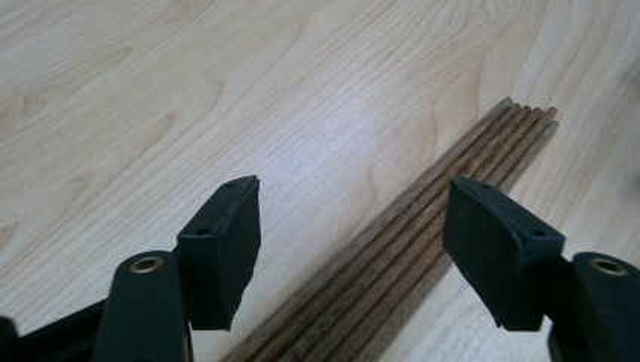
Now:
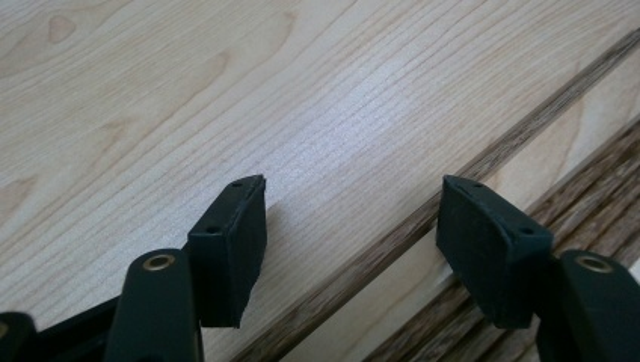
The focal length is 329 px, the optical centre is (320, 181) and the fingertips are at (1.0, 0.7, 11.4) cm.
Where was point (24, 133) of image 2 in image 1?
[6, 190]
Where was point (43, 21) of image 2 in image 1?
[18, 99]
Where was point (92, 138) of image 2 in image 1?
[64, 189]
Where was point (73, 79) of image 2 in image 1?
[45, 144]
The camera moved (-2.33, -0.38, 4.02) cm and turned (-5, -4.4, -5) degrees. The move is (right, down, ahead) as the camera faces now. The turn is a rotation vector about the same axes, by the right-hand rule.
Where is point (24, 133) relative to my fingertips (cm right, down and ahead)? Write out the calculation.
Same point in image 1: (6, 190)
Lens distortion: small
Corrected for the turn = (6, 190) rotated by (5, 4.4, 5) degrees = (51, 137)
Parallax in x = 51 − 24 = 27 px
Pixels from centre = 51 − 320 = -269 px
Depth = (focal length × move right − pixels from centre × move ahead) / parallax = (329 × (-2.33) − (-269) × 4.02) / 27 = (-766.57 − (-1081.38)) / 27 = 314.81 / 27 = 11.7 cm
Right of the camera = (x − centre x) × depth / focal length = (24 − 320) × 11.7 / 329 = -10.5 cm
Down from the camera = (y − centre y) × depth / focal length = (133 − 181) × 11.7 / 329 = -1.7 cm
Offset = (right, down, depth) − fingertips = (-10.5, -1.7, 11.7) − (1.0, 0.7, 11.4) = (-11.5, -2.4, 0.3) cm
Would closing now pinch that exact spot? no
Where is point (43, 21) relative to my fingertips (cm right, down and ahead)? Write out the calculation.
Same point in image 1: (18, 99)
Lens distortion: small
Corrected for the turn = (18, 99) rotated by (5, 4.4, 5) degrees = (63, 50)
Parallax in y = 50 − 21 = 29 px
Pixels from centre = 50 − 181 = -131 px
Depth = (focal length × move down − pixels from centre × move ahead) / parallax = (329 × (-0.38) − (-131) × 4.02) / 29 = (-125.02 − (-526.62)) / 29 = 401.6 / 29 = 13.8 cm
Right of the camera = (x − centre x) × depth / focal length = (43 − 320) × 13.8 / 329 = -11.6 cm
Down from the camera = (y − centre y) × depth / focal length = (21 − 181) × 13.8 / 329 = -6.7 cm
Offset = (right, down, depth) − fingertips = (-11.6, -6.7, 13.8) − (1.0, 0.7, 11.4) = (-12.6, -7.4, 2.4) cm
Would closing now pinch that exact spot? no
